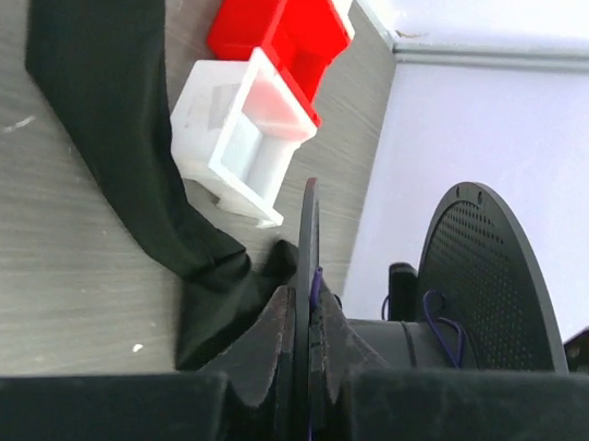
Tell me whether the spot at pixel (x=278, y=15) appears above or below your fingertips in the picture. above
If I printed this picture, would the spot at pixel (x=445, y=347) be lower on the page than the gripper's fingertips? yes
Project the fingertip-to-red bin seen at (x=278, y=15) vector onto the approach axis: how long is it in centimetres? 34.5
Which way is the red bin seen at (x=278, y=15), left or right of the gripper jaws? left
